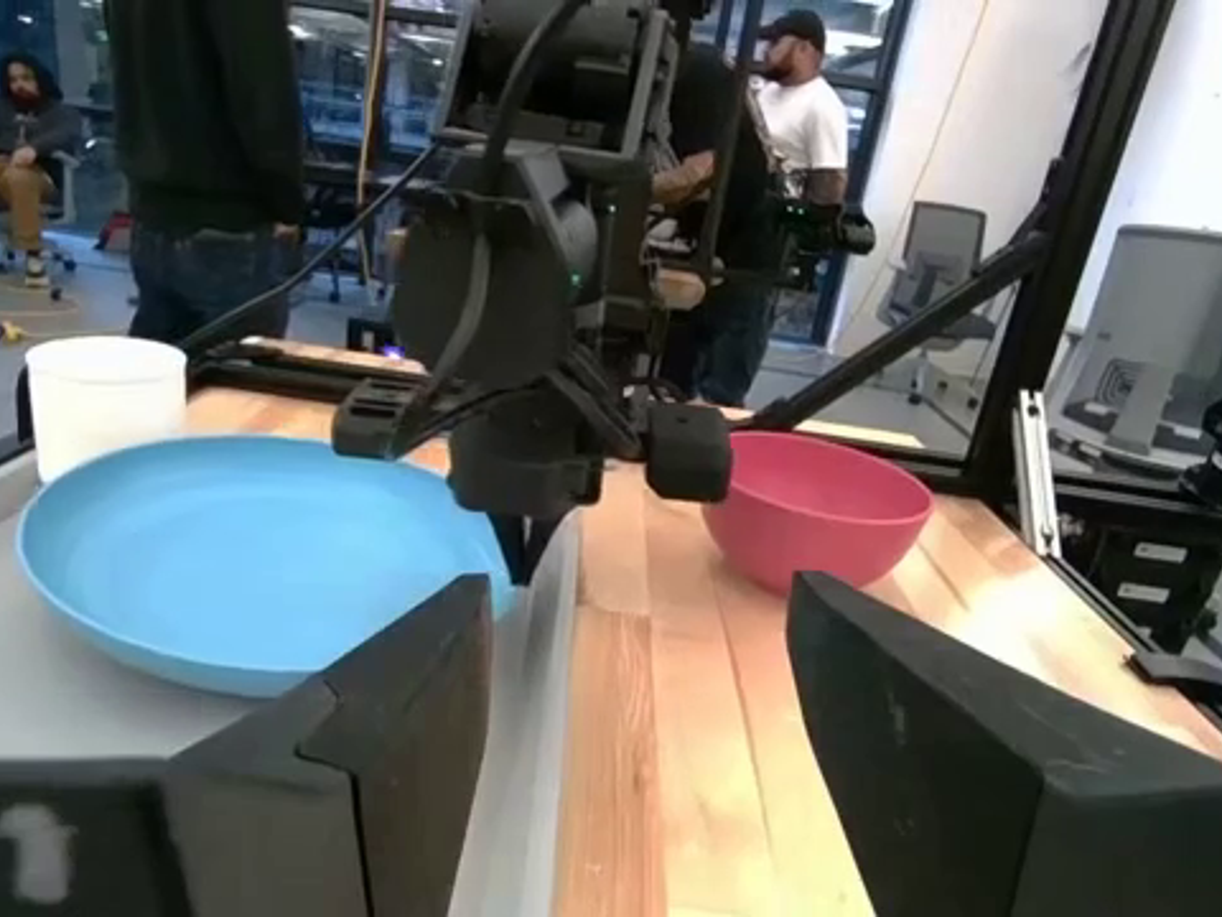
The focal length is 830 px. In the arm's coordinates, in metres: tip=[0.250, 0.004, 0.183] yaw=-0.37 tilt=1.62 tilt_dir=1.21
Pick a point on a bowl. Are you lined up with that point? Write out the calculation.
Bowl: pixel (813, 518)
Going straight down, the gripper lands: below the picture
Error right in the picture ≈ 0.138 m
Error up in the picture ≈ 0.340 m
Picture right, in the arm's axes = (cos(yaw), sin(yaw)) = (cos(-0.37), sin(-0.37)) = (0.932, -0.362)
Picture up, in the arm's axes = (-sin(yaw), cos(yaw)) = (0.362, 0.932)
Move = error right × picture right + error up × picture up = 0.138 × (0.932, -0.362) + 0.340 × (0.362, 0.932) = (0.252, 0.267) m
Target = tip + move = (0.250, 0.004) + (0.252, 0.267) = (0.502, 0.271) m
Length of the move = √(0.252² + 0.267²) = 0.367 m
Lined up (within 0.02 m)? 0.367 ≥ 0.02, so no
